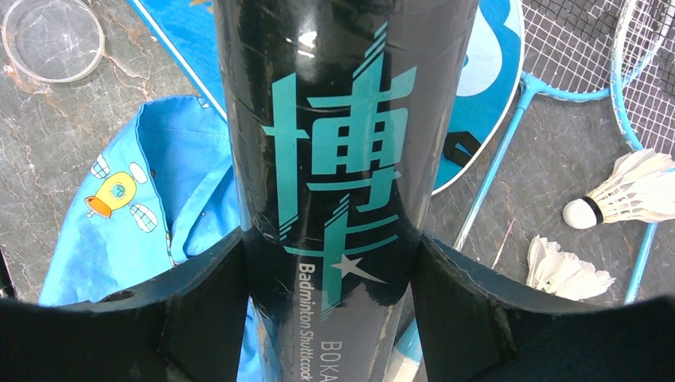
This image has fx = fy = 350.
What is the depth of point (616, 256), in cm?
32.8
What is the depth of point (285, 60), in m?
0.070
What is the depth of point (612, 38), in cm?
31.2
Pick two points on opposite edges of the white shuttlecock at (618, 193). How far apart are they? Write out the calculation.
Actual size ≈ 5.6 cm
Endpoints: (616, 160), (621, 221)
Size in pixels = √((621 − 616)² + (221 − 160)²) = 61 px
